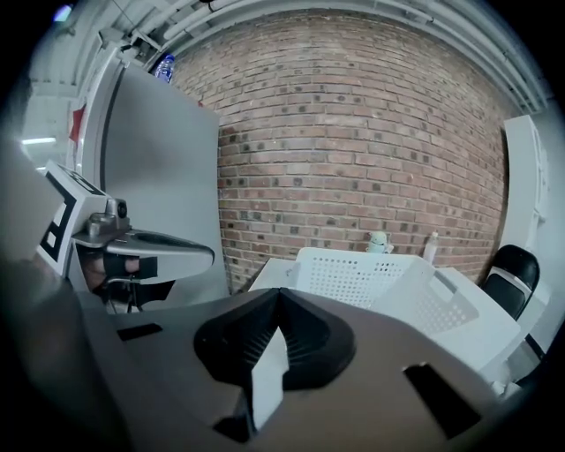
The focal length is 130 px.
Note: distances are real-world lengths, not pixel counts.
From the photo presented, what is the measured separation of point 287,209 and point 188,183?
44.5cm

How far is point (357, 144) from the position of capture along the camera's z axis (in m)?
0.49

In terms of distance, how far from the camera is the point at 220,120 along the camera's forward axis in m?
0.60

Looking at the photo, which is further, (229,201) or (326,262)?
(229,201)

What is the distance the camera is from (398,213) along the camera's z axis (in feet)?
1.71

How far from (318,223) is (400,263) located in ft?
1.26

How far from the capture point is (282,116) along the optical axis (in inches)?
21.04

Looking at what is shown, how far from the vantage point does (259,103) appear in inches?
21.06

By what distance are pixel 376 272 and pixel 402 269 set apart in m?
0.08

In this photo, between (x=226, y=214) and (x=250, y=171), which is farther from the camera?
(x=226, y=214)

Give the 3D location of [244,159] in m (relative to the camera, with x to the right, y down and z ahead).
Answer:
(-0.194, -0.334, 0.625)

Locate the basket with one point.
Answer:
[371, 274]

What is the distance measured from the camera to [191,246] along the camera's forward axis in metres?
0.12

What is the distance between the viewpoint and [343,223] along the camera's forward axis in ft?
1.96

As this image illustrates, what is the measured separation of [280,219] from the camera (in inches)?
26.08

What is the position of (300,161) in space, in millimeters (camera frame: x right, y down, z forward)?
(80, -289, 574)

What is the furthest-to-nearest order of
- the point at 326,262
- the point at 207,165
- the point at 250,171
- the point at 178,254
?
the point at 250,171, the point at 207,165, the point at 326,262, the point at 178,254

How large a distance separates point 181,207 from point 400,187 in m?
0.94
